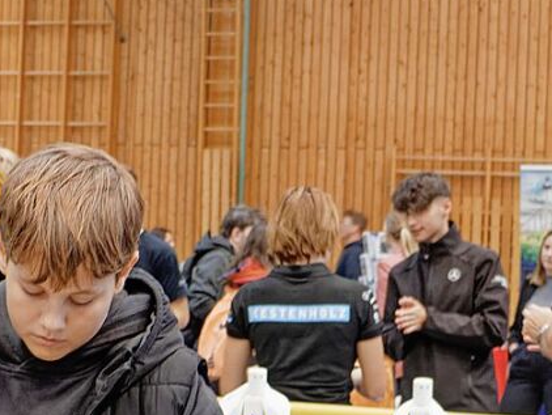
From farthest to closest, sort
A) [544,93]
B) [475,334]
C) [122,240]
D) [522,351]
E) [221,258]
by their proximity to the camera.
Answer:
[544,93]
[221,258]
[522,351]
[475,334]
[122,240]

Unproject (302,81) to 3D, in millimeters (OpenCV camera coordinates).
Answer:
(270, -1270, 12917)

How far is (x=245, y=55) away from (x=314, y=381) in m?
8.76

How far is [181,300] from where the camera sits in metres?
5.48

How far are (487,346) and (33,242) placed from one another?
3.67m

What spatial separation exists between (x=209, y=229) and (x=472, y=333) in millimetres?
7752

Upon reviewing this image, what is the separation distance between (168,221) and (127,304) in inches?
445

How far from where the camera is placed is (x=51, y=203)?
5.58 feet

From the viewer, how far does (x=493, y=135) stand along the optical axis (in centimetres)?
1243

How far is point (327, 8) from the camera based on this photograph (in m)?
12.9

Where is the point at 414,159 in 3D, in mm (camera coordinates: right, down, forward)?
(1368, -473, 12553)

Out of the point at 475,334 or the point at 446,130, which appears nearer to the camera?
the point at 475,334

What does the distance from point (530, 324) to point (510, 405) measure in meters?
1.68

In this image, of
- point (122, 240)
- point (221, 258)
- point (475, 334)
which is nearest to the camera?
point (122, 240)

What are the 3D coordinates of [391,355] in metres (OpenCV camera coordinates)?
(0.49, 0.62, 5.24)

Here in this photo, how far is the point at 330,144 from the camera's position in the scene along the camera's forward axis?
1280 centimetres

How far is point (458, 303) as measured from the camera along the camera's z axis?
5.21 metres

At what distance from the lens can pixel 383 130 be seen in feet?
41.6

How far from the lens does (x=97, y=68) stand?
1341cm

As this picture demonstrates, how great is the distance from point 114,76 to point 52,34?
35.2 inches

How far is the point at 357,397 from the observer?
6044 millimetres

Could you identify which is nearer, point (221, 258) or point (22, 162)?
point (22, 162)
